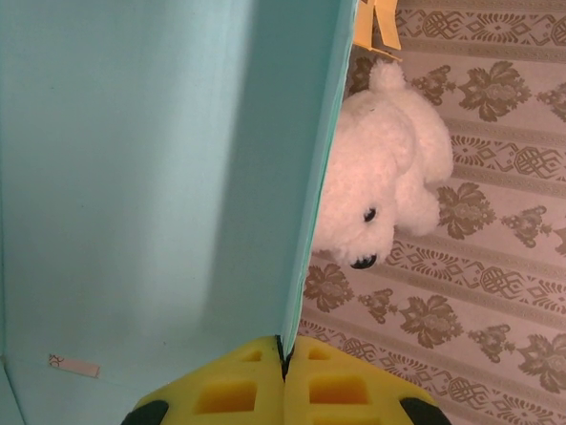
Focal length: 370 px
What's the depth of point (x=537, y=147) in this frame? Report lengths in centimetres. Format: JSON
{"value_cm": 42}
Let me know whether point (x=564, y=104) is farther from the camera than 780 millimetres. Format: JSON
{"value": false}
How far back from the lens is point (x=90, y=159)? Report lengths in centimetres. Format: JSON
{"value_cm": 16}
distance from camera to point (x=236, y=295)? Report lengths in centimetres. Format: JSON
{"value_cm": 14}
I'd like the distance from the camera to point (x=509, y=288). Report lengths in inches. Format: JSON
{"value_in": 17}
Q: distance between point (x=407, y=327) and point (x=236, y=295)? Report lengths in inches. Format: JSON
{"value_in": 15}
